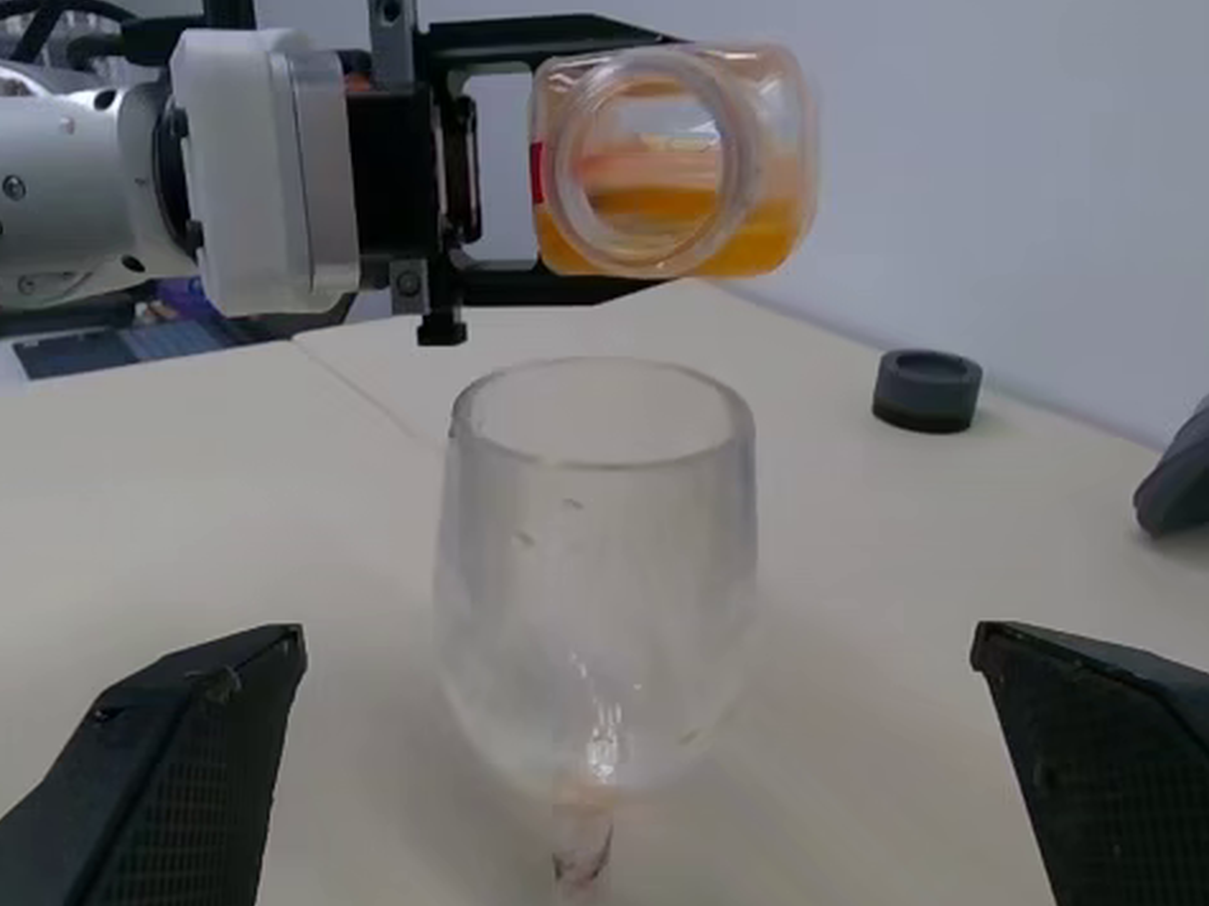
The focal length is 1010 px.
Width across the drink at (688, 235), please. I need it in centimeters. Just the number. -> 5.3
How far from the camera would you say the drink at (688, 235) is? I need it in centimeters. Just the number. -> 18.9
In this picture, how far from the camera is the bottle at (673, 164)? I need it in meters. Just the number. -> 0.186
